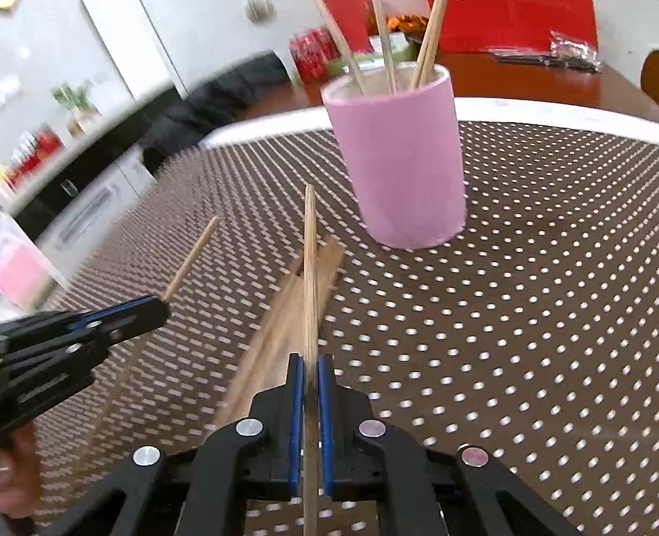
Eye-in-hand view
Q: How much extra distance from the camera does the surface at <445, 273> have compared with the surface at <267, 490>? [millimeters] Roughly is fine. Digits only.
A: 135
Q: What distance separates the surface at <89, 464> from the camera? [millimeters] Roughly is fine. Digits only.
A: 161
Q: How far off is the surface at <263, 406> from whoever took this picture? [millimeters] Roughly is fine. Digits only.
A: 88
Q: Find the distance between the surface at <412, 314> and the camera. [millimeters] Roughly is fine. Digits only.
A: 184
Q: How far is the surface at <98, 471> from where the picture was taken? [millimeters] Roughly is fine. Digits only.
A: 156
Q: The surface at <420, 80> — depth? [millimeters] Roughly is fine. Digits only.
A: 172
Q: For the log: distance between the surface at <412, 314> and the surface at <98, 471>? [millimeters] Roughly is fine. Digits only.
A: 239
